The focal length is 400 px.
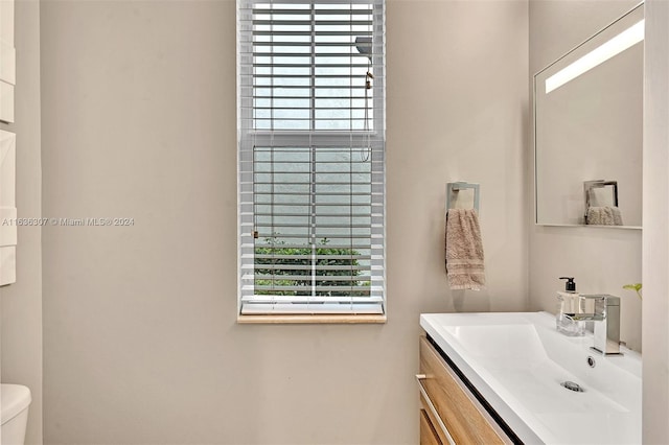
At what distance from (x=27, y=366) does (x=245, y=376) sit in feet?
2.88

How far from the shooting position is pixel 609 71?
46.0 inches

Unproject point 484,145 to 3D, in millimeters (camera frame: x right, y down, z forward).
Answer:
(615, -315, 1640)

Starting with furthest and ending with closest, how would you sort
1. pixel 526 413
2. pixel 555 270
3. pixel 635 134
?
pixel 555 270, pixel 635 134, pixel 526 413

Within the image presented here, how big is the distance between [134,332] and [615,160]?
182 centimetres

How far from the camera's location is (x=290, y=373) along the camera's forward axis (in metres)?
1.65

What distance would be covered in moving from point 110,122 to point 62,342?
0.92m

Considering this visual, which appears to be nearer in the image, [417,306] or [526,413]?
[526,413]

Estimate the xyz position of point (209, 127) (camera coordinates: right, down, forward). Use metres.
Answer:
(-0.51, -0.39, 1.64)

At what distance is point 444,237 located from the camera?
5.40 ft

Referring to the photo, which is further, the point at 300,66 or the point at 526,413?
the point at 300,66

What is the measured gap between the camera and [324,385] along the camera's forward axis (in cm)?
165

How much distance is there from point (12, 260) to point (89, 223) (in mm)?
295

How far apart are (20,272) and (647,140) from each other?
1980 mm

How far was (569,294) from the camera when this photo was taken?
47.2 inches

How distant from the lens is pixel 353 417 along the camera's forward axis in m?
1.65

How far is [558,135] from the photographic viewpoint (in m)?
1.41

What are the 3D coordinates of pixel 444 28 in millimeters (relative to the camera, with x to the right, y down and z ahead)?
(448, -788, 1626)

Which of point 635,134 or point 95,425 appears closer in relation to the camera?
point 635,134

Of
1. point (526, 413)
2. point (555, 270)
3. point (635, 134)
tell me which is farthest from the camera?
point (555, 270)

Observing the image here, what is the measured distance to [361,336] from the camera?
65.3 inches

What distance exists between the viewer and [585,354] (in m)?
1.10

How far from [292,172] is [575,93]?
1.06 m
